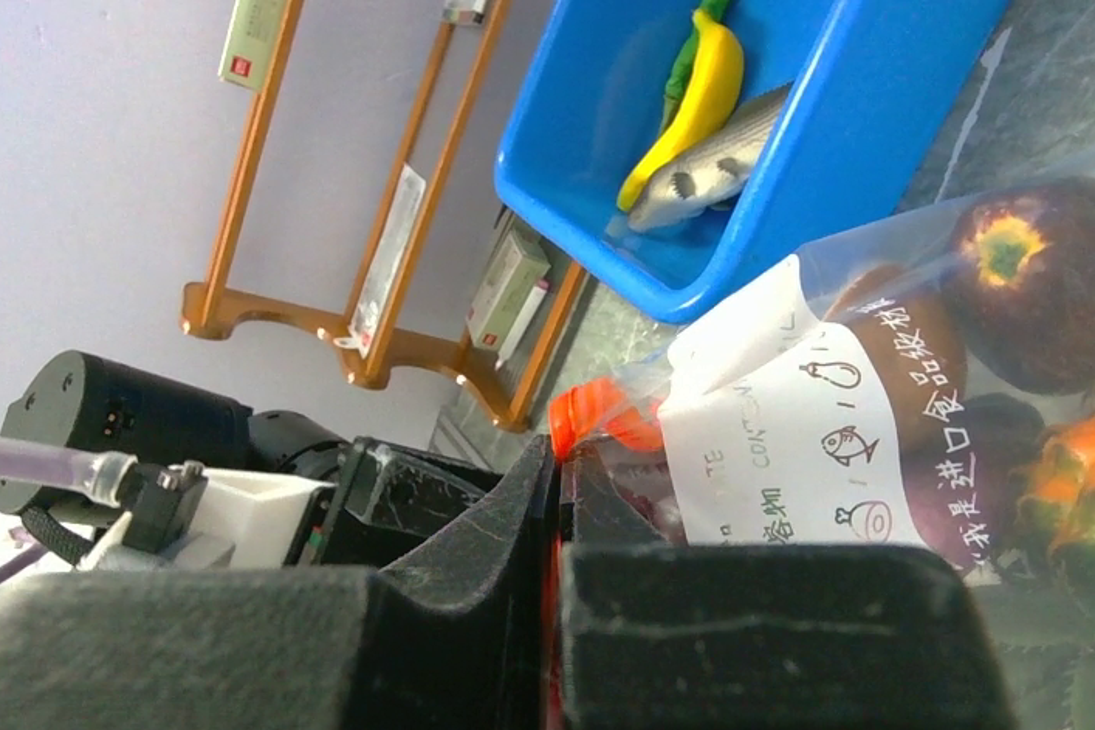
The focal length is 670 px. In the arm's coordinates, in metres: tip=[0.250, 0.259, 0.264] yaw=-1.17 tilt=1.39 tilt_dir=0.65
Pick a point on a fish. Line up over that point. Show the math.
Fish: at (702, 177)
Where the gripper would land: (1060, 548)
Offset right in the image ≈ -0.134 m
Offset up in the image ≈ 0.256 m
Image right, in the arm's axes = (cos(yaw), sin(yaw)) = (cos(-1.17), sin(-1.17)) = (0.390, -0.921)
Image up, in the arm's axes = (-sin(yaw), cos(yaw)) = (0.921, 0.390)
Move = offset right × image right + offset up × image up = -0.134 × (0.390, -0.921) + 0.256 × (0.921, 0.390) = (0.184, 0.223) m
New position = tip + move = (0.250, 0.259) + (0.184, 0.223) = (0.434, 0.482) m
Length of the move = √(0.184² + 0.223²) = 0.289 m
Already lined up (within 0.02 m)? 0.289 ≥ 0.02, so no
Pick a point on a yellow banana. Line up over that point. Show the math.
Yellow banana: at (711, 93)
Where the gripper would land: (1060, 548)
Offset right in the image ≈ -0.127 m
Offset up in the image ≈ 0.332 m
Image right, in the arm's axes = (cos(yaw), sin(yaw)) = (cos(-1.17), sin(-1.17)) = (0.390, -0.921)
Image up, in the arm's axes = (-sin(yaw), cos(yaw)) = (0.921, 0.390)
Move = offset right × image right + offset up × image up = -0.127 × (0.390, -0.921) + 0.332 × (0.921, 0.390) = (0.256, 0.246) m
New position = tip + move = (0.250, 0.259) + (0.256, 0.246) = (0.506, 0.505) m
Length of the move = √(0.256² + 0.246²) = 0.355 m
Already lined up (within 0.02 m)? 0.355 ≥ 0.02, so no
